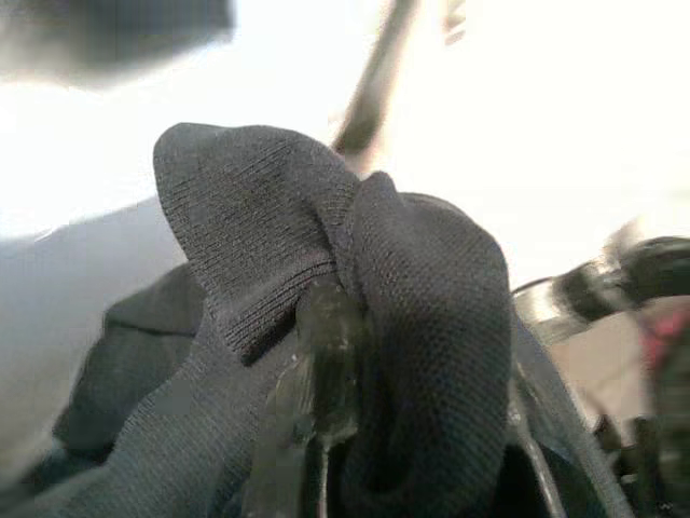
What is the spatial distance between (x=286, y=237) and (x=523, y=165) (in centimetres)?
45.9

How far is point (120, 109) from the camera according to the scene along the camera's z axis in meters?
0.226

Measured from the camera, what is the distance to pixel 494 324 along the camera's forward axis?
2.37 inches

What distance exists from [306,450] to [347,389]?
10 millimetres

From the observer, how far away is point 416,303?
0.205 feet

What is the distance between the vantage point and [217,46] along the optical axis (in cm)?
27.1

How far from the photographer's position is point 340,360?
0.221 feet

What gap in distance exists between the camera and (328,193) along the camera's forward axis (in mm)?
98

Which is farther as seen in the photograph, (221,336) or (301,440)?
(221,336)

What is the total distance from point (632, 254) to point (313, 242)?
33.6cm

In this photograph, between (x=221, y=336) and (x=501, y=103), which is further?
(x=501, y=103)

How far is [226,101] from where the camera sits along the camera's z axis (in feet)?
0.934

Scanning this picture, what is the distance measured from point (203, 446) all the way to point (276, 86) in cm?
27.2

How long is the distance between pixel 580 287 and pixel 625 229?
6.3cm

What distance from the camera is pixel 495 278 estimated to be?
2.53 inches

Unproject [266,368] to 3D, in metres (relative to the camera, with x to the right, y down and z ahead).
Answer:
(-0.019, 0.026, 0.104)

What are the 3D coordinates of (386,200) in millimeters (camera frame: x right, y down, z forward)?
(7, -11, 87)

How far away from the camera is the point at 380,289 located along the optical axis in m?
0.070

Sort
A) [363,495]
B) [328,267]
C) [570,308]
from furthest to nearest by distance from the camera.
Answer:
[570,308]
[328,267]
[363,495]

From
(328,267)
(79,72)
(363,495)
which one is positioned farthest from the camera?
(79,72)

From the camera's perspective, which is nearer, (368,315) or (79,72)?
(368,315)

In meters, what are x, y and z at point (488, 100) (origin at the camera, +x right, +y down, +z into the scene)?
(0.158, -0.177, 0.493)
